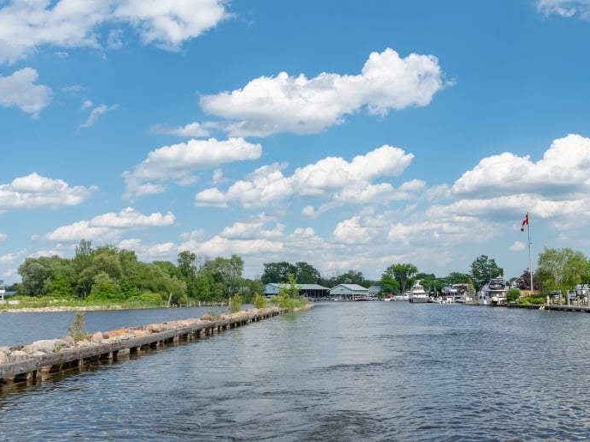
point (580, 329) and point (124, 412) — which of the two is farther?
point (580, 329)

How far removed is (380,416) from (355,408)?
109 centimetres

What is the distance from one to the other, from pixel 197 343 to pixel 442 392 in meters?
24.9

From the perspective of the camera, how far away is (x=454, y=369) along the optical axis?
24.9 meters

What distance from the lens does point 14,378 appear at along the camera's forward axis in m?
22.2

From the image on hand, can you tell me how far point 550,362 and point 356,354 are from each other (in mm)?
10081

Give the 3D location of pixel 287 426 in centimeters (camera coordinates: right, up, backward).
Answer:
(-20, -548, -1452)

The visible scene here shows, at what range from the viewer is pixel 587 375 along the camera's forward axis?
2255cm

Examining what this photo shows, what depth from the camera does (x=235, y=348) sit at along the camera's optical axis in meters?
35.5

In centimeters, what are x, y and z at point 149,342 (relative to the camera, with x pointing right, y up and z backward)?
(-941, -788, -3579)

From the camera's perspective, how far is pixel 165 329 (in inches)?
1658

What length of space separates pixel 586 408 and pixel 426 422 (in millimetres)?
5395

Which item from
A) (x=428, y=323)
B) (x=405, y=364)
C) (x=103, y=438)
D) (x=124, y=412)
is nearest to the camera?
(x=103, y=438)

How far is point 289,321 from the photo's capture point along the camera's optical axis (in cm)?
6918

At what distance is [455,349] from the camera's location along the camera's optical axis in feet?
110

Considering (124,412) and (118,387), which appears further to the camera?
(118,387)

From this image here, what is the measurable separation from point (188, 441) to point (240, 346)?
23995 mm

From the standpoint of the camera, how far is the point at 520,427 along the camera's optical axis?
46.9 feet

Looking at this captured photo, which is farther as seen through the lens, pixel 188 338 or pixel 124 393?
pixel 188 338

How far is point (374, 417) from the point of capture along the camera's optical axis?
15.7 meters

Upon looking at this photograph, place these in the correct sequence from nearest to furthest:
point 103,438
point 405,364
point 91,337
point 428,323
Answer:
point 103,438, point 405,364, point 91,337, point 428,323

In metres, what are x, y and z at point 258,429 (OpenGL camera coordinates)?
(-0.96, -5.44, -14.25)

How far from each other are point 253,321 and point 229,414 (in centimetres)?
5447
